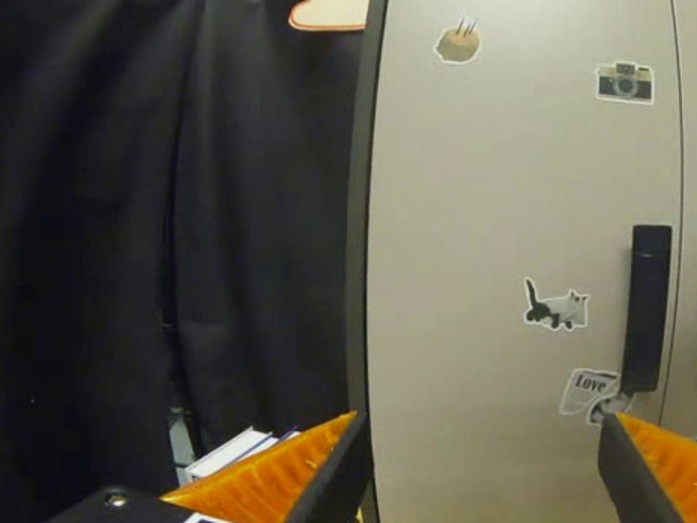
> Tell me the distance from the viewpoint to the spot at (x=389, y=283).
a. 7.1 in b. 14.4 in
b.
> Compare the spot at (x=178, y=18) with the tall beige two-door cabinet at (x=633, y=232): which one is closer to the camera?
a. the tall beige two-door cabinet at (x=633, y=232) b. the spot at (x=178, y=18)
a.
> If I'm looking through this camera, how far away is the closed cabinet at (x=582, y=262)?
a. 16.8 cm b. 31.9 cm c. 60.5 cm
b.
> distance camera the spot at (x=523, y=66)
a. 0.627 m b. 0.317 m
b.
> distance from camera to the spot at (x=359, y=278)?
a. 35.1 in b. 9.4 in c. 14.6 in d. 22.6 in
c.
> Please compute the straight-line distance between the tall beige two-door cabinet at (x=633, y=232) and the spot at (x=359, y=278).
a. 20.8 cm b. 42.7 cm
a.
